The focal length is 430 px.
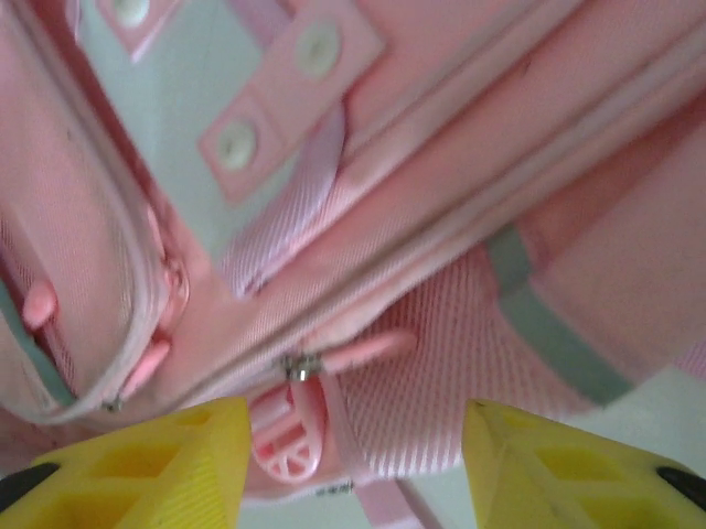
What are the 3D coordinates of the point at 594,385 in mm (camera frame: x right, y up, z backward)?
(58, -29, -101)

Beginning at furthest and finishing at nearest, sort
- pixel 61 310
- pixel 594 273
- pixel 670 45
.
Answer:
pixel 61 310 → pixel 594 273 → pixel 670 45

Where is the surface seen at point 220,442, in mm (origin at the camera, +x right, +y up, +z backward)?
(-23, -32, -76)

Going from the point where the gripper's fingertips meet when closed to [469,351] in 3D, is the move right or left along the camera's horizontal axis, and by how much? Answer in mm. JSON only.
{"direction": "right", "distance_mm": 32}

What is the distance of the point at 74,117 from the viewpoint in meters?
0.14

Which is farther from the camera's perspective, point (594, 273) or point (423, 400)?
point (423, 400)

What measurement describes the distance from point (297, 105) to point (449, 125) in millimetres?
40

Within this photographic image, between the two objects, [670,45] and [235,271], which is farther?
[235,271]

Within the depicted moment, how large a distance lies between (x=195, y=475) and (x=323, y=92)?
0.293 ft

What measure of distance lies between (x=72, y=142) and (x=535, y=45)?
140mm

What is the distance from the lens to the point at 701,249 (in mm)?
91

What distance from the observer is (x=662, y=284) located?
9.4 centimetres

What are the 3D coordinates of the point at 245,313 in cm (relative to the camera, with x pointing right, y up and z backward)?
(-3.3, -1.6, -13.7)

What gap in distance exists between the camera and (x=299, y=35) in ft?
0.36

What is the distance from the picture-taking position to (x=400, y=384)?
0.13 metres

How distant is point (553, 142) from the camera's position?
3.88 inches

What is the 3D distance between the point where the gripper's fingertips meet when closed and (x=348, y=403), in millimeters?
52

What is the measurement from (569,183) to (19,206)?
196 millimetres

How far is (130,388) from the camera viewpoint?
0.17 meters

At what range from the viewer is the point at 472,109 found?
100mm

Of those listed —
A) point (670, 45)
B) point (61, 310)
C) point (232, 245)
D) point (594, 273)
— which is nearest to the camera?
point (670, 45)

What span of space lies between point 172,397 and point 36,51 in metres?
0.13

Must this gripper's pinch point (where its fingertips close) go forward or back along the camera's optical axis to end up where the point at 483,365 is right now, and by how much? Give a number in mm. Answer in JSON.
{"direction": "forward", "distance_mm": 23}

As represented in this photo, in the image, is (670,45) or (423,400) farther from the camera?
(423,400)

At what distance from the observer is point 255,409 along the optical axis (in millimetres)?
158

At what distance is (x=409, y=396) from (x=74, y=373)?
0.14 m

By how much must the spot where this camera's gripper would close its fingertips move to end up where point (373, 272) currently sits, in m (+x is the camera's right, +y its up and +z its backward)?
(0.005, 0.031, -0.025)
